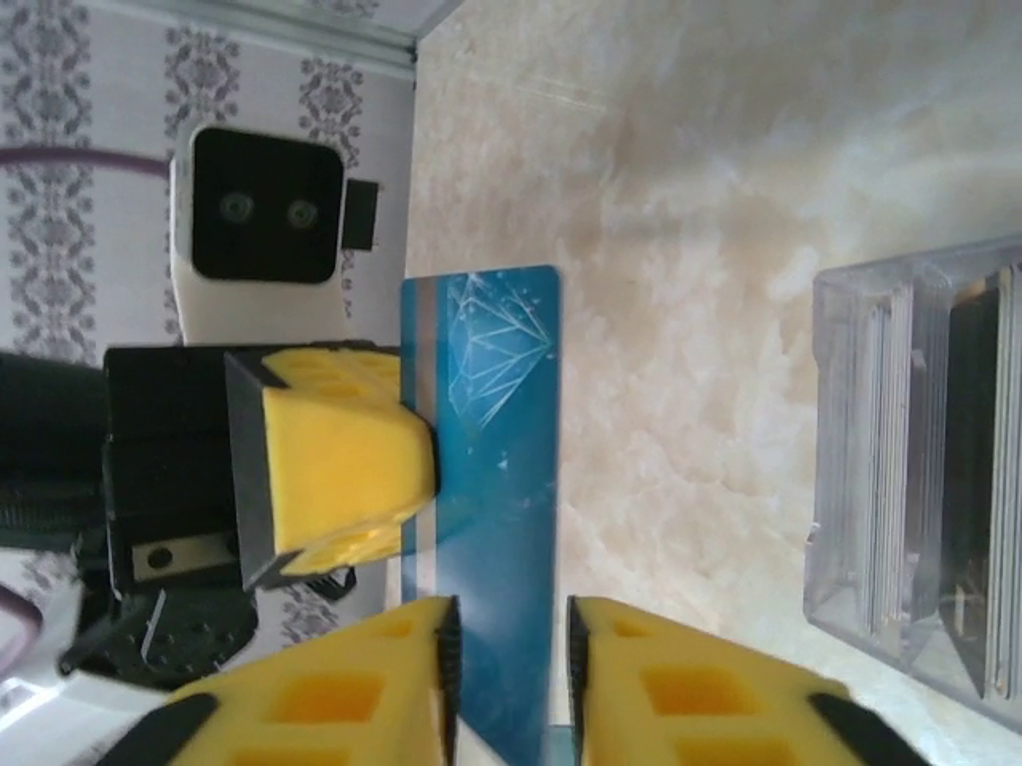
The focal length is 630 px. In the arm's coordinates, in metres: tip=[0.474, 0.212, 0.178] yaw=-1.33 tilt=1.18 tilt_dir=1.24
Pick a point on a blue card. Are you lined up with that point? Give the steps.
Blue card: pixel (499, 463)
Where the gripper would land if lowered vertically: (546, 622)
Error right in the image ≈ -0.008 m
Error up in the image ≈ 0.025 m
Image right, in the arm's axes = (cos(yaw), sin(yaw)) = (cos(-1.33), sin(-1.33)) = (0.238, -0.971)
Image up, in the arm's axes = (-sin(yaw), cos(yaw)) = (0.971, 0.238)
Move = error right × image right + error up × image up = -0.008 × (0.238, -0.971) + 0.025 × (0.971, 0.238) = (0.022, 0.014) m
Target = tip + move = (0.474, 0.212) + (0.022, 0.014) = (0.496, 0.226) m
Length of the move = √(0.022² + 0.014²) = 0.026 m
Lined up (within 0.02 m)? 0.026 ≥ 0.02, so no
